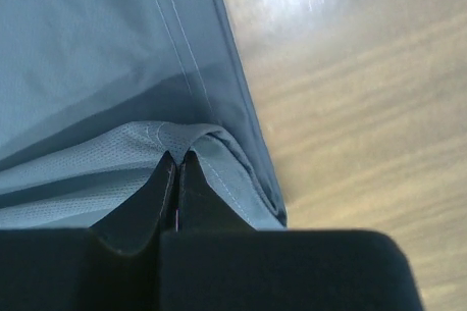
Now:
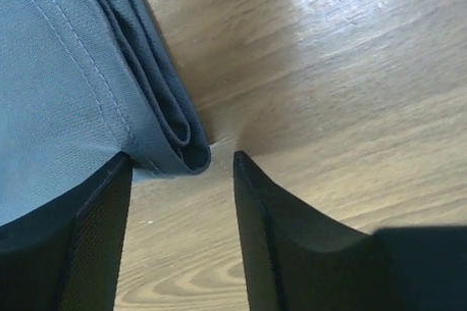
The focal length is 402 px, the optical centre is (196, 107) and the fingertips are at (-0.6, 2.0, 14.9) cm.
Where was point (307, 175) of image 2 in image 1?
[346, 198]
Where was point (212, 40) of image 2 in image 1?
[295, 112]
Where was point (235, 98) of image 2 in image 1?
[302, 150]
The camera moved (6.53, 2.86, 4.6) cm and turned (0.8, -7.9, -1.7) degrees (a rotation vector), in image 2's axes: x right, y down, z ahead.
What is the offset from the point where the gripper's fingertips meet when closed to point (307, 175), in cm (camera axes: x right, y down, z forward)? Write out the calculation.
Same point in image 1: (346, 198)
Lens distortion: small
Corrected for the turn = (346, 198) rotated by (-0.8, 7.9, 1.7) degrees = (411, 216)
Parallax in x = 411 − 307 = 104 px
Pixels from centre = 411 − 196 = 215 px
Depth = (focal length × move right − pixels from centre × move ahead) ÷ parallax = (402 × 6.53 − 215 × 4.6) ÷ 104 = (2625.06 − 989) ÷ 104 = 1636.06 ÷ 104 = 15.7 cm
Right of the camera = (x − centre x) × depth ÷ focal length = (307 − 196) × 15.7 ÷ 402 = 4.3 cm
Down from the camera = (y − centre y) × depth ÷ focal length = (175 − 107) × 15.7 ÷ 402 = 2.7 cm
From the fingertips = (right, down, depth) − fingertips = (4.3, 2.7, 15.7) − (-0.6, 2.0, 14.9) = (4.9, 0.7, 0.8) cm
Would the fingertips close on that exact spot? maybe
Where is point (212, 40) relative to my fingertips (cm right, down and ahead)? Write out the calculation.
Same point in image 1: (295, 112)
Lens distortion: small
Corrected for the turn = (295, 112) rotated by (-0.8, 7.9, 1.7) degrees = (356, 122)
Parallax in x = 356 − 212 = 144 px
Pixels from centre = 356 − 196 = 160 px
Depth = (focal length × move right − pixels from centre × move ahead) ÷ parallax = (402 × 6.53 − 160 × 4.6) ÷ 144 = (2625.06 − 736) ÷ 144 = 1889.06 ÷ 144 = 13.1 cm
Right of the camera = (x − centre x) × depth ÷ focal length = (212 − 196) × 13.1 ÷ 402 = 0.5 cm
Down from the camera = (y − centre y) × depth ÷ focal length = (40 − 107) × 13.1 ÷ 402 = -2.2 cm
From the fingertips = (right, down, depth) − fingertips = (0.5, -2.2, 13.1) − (-0.6, 2.0, 14.9) = (1.1, -4.2, -1.8) cm
Would the fingertips close on that exact spot? no
